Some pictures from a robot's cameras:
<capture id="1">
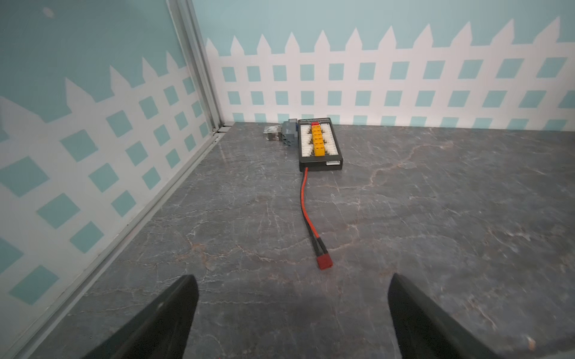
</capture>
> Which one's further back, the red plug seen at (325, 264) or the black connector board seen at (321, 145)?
The black connector board.
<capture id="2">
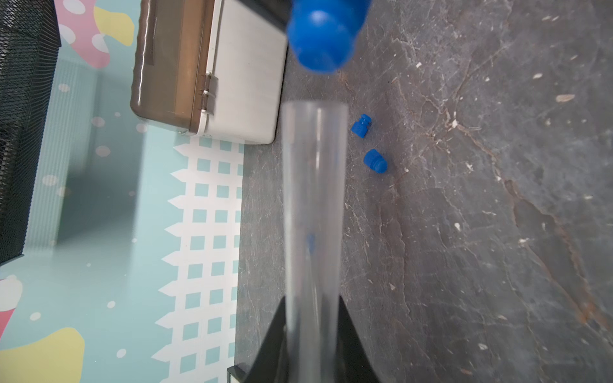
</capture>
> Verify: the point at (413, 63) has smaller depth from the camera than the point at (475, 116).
No.
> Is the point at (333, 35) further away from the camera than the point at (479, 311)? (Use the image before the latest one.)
Yes.
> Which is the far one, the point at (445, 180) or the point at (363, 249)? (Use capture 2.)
The point at (363, 249).
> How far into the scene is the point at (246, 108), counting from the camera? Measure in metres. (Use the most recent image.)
Approximately 0.369 metres.
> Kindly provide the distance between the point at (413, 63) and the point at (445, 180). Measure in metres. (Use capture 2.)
Approximately 0.104 metres.
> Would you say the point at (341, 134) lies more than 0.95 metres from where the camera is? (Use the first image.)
No.
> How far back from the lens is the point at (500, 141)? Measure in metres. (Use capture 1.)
Approximately 0.345 metres.
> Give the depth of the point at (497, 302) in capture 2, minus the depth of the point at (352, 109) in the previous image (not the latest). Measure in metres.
-0.316 metres.
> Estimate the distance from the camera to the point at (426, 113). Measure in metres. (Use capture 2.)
Approximately 0.178 metres.
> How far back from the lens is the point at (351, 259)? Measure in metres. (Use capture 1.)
Approximately 0.207 metres.
